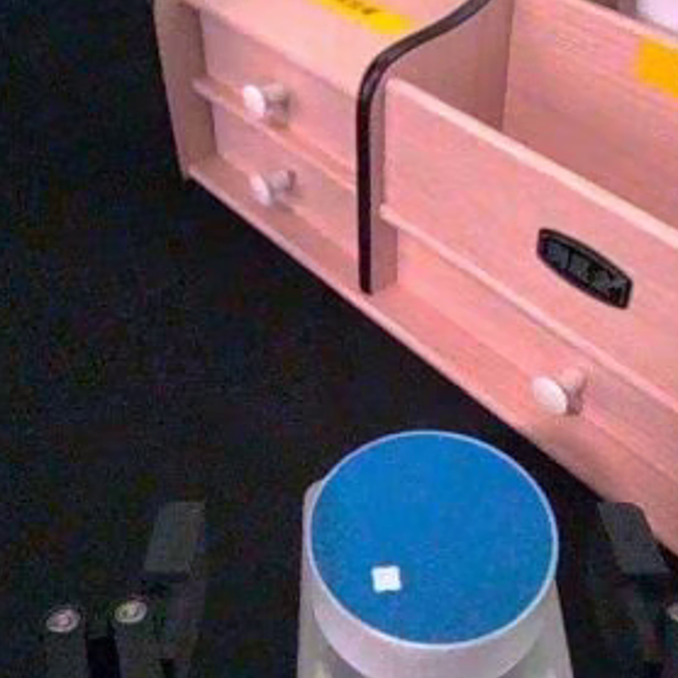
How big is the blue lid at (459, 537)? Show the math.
Real size ≈ 5.2 cm
Edge pixels: (310, 537), (554, 537)
Size in the image = 554 − 310 = 244 px
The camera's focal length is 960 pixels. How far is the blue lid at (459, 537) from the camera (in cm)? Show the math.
Distance = focal length × real size ÷ size in the image = 960 × 5.2 ÷ 244 = 20.5 cm
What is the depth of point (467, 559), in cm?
20.1
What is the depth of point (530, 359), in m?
0.296
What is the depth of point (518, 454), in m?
0.292
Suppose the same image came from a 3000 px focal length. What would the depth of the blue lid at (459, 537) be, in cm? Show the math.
Distance = focal length × real size ÷ size in the image = 3000 × 5.2 ÷ 244 = 63.9 cm
